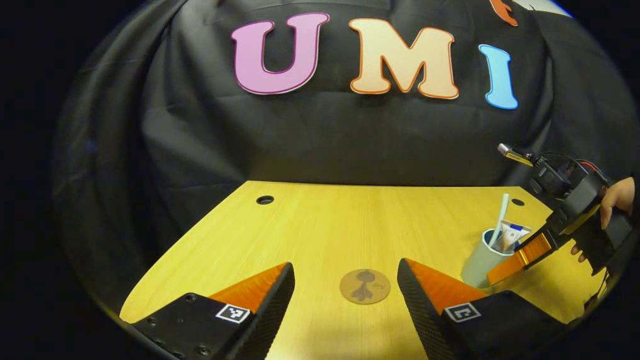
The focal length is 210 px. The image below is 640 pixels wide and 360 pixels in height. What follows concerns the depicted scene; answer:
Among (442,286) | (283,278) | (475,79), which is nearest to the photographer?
(442,286)

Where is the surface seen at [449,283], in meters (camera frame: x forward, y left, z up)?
(0.089, -0.076, -0.073)

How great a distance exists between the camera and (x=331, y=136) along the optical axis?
59.6 centimetres

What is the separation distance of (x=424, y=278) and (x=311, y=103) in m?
0.562

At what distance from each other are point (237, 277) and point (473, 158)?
0.788 m

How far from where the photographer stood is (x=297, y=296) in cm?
27.5

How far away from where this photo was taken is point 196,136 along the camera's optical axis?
597 mm

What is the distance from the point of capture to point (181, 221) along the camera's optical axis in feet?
2.413

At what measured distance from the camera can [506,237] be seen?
17.7cm

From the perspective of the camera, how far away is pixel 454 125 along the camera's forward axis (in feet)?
1.719

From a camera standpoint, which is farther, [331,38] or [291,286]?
[331,38]

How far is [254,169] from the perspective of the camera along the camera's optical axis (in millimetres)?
664

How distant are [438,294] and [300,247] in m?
0.339

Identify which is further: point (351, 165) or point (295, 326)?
point (351, 165)

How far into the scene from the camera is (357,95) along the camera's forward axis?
531mm

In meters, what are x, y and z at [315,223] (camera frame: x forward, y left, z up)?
(0.471, 0.011, -0.118)

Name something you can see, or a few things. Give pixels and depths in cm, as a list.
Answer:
- round brown coaster (365, 286): 28.4 cm
- desktop (322, 219): 48.7 cm
- cup (477, 260): 22.7 cm

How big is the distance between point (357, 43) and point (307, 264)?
2.127ft
